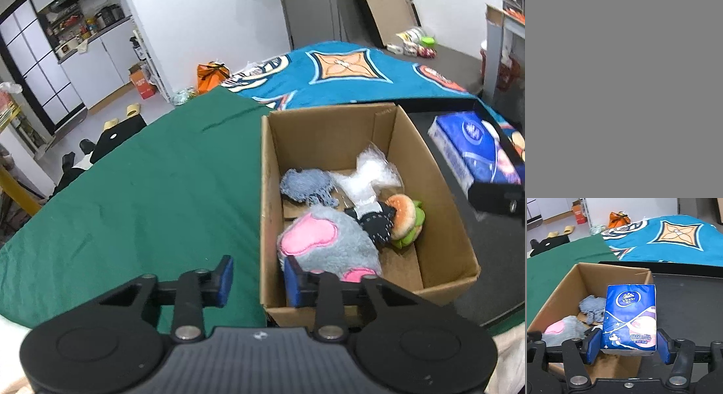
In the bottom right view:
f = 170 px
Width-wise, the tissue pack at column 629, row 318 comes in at 41 mm.
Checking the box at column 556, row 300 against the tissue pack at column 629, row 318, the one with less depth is the tissue pack.
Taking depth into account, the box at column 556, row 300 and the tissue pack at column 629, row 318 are 172 mm apart.
